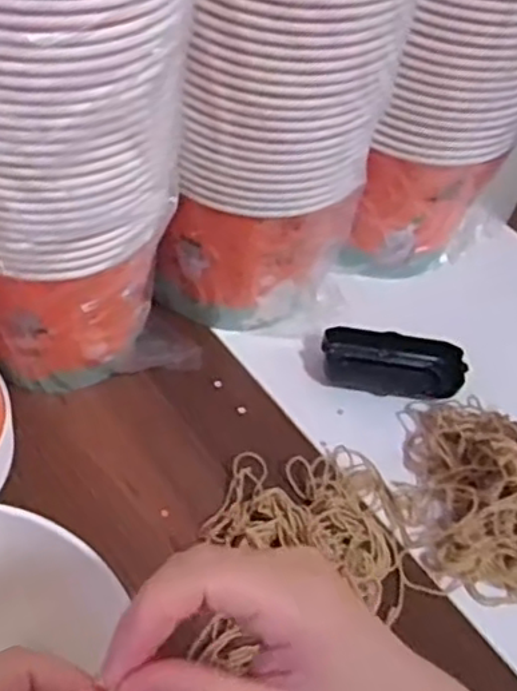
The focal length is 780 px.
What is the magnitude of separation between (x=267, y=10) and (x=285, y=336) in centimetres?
27.3

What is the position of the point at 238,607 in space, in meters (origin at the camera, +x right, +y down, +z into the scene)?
(-0.006, 0.077, 0.225)

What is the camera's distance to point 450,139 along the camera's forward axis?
63.6 cm

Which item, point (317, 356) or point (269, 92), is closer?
point (269, 92)

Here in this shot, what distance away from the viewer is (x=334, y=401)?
0.640 meters

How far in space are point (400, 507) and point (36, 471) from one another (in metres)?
0.263

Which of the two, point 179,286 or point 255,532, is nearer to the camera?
point 255,532

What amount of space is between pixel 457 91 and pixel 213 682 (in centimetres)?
49.3

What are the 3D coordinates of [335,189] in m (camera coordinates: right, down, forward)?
(0.052, -0.108, 0.579)

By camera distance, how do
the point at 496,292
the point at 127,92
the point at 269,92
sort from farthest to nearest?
the point at 496,292
the point at 269,92
the point at 127,92

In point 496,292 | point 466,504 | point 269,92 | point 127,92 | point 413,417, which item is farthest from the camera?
point 496,292

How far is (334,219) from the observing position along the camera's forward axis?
23.83 inches

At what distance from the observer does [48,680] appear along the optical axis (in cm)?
23.3

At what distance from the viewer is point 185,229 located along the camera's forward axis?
607 millimetres

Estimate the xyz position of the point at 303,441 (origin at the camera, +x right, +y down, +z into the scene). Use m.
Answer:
(0.033, 0.075, 0.605)

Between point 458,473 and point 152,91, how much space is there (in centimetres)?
33.9

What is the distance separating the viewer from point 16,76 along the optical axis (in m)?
0.389

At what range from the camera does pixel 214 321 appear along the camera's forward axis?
664 millimetres

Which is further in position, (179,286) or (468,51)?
(179,286)

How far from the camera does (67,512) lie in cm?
51.6

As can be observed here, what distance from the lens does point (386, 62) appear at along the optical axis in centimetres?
52.4

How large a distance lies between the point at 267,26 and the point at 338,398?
0.287 m

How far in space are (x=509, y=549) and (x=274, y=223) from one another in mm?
277
